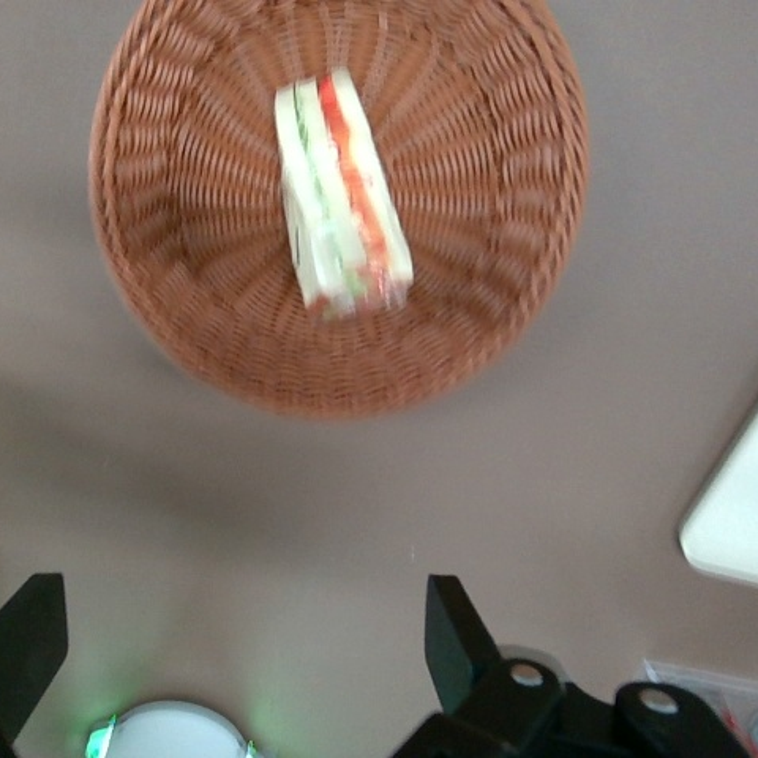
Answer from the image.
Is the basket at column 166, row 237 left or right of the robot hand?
left

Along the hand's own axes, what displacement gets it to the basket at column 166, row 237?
7.5 cm to the left, then 11.0 cm up, then 27.8 cm forward

